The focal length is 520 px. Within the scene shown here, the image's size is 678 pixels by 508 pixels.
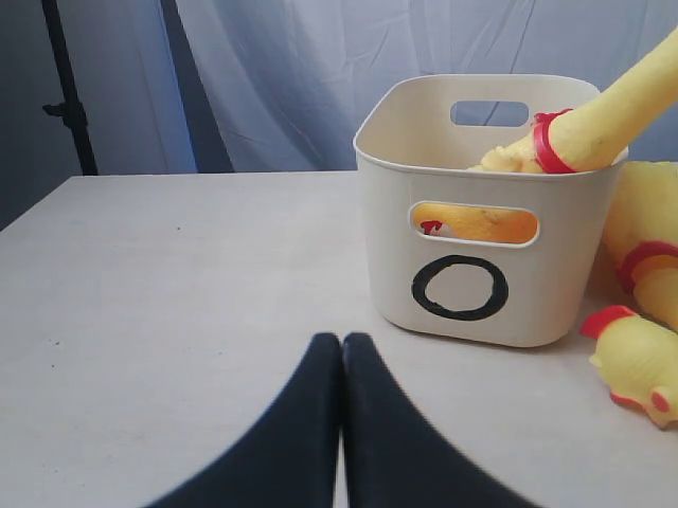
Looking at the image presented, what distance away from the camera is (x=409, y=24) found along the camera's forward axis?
0.807 m

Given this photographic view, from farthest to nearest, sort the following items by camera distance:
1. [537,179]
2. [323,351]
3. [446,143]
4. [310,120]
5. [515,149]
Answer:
1. [310,120]
2. [446,143]
3. [515,149]
4. [537,179]
5. [323,351]

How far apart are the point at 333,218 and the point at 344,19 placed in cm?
38.9

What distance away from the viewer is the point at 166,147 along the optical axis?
40.58 inches

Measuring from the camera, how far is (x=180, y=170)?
3.446ft

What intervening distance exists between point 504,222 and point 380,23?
0.534m

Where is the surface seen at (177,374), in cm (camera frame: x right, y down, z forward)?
(-12.2, 11.0, 40.0)

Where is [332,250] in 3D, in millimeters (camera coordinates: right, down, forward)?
(-5, 21, 545)

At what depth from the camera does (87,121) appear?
91.1 centimetres

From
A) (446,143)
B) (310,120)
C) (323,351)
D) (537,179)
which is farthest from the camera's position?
(310,120)

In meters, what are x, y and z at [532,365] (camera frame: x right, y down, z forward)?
(0.144, 0.100, 0.386)

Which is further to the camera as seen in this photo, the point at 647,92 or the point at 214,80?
the point at 214,80

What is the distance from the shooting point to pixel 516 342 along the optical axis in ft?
1.299

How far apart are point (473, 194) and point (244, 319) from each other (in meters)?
0.228

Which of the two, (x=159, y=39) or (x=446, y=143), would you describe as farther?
(x=159, y=39)

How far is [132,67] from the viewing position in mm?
974

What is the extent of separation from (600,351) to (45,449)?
0.375m

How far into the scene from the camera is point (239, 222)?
61.0 cm

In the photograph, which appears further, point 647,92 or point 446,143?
point 446,143

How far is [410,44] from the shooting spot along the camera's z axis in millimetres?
820

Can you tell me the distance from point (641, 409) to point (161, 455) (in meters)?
0.312

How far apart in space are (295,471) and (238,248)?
1.658 feet

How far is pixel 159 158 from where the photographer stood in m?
1.049
